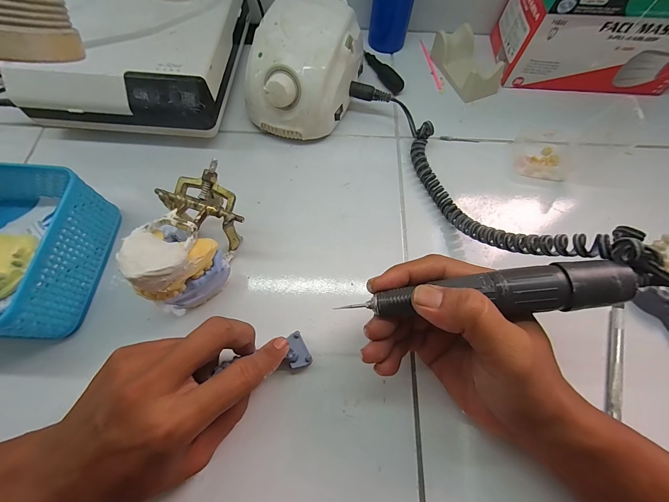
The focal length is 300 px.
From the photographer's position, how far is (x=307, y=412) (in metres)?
0.233

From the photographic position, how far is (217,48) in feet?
0.996

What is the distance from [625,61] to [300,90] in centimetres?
35.6

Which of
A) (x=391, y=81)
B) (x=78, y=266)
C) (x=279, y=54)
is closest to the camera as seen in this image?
(x=78, y=266)

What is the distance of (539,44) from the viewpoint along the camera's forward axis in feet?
1.051

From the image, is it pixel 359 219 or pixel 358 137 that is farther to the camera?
pixel 358 137

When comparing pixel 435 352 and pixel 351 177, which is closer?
pixel 435 352

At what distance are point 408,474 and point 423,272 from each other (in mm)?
153

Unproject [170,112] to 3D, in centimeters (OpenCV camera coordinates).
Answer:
(-15.9, -13.5, 28.8)

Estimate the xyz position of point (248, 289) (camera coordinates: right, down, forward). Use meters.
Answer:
(-0.078, 0.035, 0.271)

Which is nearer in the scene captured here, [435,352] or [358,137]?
[435,352]

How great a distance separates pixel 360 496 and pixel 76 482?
17.5cm

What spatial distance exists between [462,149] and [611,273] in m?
0.213

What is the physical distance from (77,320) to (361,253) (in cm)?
25.0

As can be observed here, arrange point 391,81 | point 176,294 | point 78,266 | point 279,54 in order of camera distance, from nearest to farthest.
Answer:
point 176,294
point 78,266
point 279,54
point 391,81

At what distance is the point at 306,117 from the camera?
30.3cm

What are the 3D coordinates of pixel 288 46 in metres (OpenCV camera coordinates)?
(-0.044, -0.195, 0.283)

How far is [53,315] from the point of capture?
0.228m

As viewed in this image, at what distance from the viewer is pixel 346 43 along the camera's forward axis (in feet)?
0.983

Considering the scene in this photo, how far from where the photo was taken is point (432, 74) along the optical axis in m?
0.378

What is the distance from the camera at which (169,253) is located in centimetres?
20.5

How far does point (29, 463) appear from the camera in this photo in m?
0.173

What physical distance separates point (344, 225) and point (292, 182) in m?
0.074
